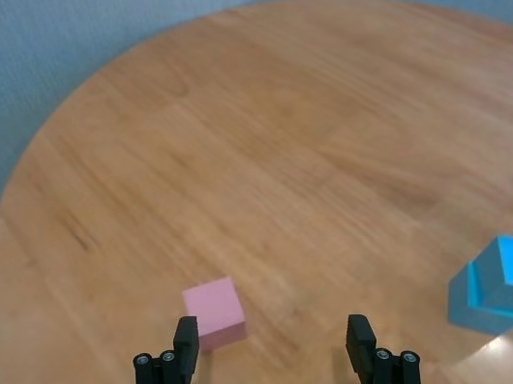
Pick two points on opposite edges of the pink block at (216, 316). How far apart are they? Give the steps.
Actual size ≈ 3.8 cm
Edge pixels: (205, 283), (226, 343)
Size in the image = √((226 − 205)² + (343 − 283)²) = 64 px
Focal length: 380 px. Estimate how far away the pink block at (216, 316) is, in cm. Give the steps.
Depth = focal length × actual size / size in the image = 380 × 3.8 / 64 = 22.6 cm
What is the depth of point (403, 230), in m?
0.275
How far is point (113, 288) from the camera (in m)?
0.255
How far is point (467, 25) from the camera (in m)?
0.425
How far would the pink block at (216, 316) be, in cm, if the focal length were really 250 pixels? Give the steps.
Depth = focal length × actual size / size in the image = 250 × 3.8 / 64 = 14.8 cm
